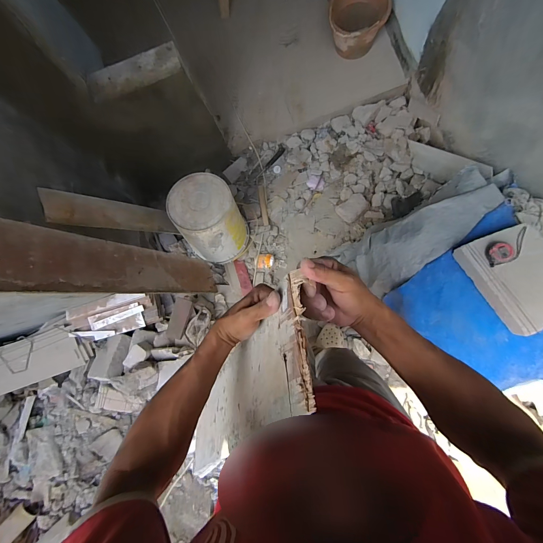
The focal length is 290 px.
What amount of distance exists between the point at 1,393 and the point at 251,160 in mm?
1869

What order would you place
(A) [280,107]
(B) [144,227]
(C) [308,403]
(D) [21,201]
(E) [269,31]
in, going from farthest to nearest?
(E) [269,31] → (A) [280,107] → (B) [144,227] → (D) [21,201] → (C) [308,403]

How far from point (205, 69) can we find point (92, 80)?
0.749m

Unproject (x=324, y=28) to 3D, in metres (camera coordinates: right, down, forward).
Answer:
(0.306, -1.397, 1.658)

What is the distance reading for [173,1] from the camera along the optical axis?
6.558 ft

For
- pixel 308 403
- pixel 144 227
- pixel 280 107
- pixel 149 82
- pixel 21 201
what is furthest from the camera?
pixel 280 107

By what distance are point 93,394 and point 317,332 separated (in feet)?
3.805

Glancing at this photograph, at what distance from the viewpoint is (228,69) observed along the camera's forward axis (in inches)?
65.53

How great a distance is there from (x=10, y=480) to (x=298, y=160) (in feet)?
7.547

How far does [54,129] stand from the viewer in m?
1.052

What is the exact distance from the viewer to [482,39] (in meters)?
0.999

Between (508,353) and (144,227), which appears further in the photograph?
(144,227)

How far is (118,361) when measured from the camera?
1.347 meters

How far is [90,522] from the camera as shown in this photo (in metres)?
0.278

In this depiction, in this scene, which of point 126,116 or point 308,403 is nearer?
point 308,403

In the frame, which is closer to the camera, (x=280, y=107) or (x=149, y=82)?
(x=149, y=82)

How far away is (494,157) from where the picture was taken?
1.114m

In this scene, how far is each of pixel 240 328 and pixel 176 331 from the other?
104.7cm

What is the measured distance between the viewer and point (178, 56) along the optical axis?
3.460 ft

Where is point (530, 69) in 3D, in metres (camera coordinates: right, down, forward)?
(0.780, -0.608, 0.870)

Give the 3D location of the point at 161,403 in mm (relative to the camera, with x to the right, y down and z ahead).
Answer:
(-147, 176, 385)

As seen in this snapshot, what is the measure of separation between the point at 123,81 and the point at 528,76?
1343 millimetres

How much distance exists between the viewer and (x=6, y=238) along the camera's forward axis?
2.129 feet
